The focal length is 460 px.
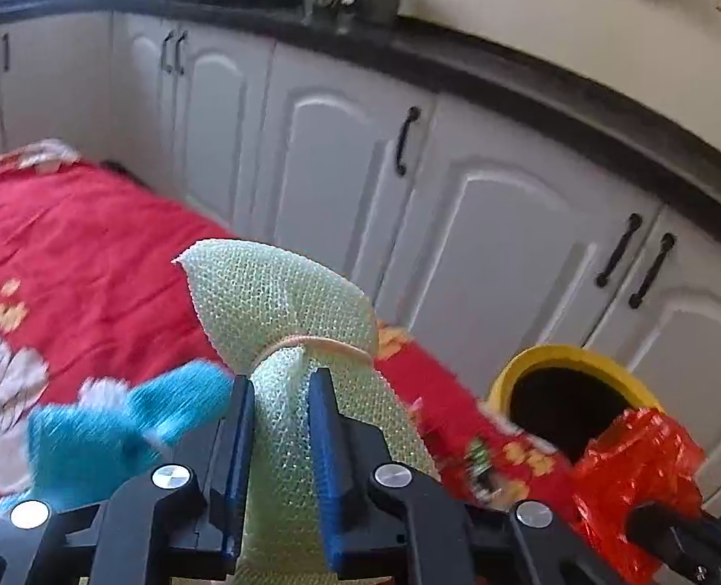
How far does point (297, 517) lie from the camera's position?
0.329 feet

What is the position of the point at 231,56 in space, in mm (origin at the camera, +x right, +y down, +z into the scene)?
(-286, -559, 948)

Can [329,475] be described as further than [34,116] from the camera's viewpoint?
No

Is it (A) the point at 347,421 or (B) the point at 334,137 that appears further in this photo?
(B) the point at 334,137

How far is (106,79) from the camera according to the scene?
1.300 m

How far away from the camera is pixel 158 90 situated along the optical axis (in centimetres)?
117.4

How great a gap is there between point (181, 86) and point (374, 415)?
1.246 m

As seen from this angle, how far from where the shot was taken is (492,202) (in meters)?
0.713

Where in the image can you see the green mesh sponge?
(298, 395)

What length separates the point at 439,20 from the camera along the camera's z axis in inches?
45.56

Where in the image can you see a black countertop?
[536, 65]

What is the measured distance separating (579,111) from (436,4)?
74.5 cm

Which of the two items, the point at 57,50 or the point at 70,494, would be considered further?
the point at 57,50

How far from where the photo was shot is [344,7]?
113.3 centimetres

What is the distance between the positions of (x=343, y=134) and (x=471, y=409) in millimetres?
655

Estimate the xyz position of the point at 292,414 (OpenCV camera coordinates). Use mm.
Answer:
(-17, 31, 114)

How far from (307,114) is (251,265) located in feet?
2.661

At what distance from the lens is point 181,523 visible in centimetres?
6.6

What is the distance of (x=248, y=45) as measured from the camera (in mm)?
902
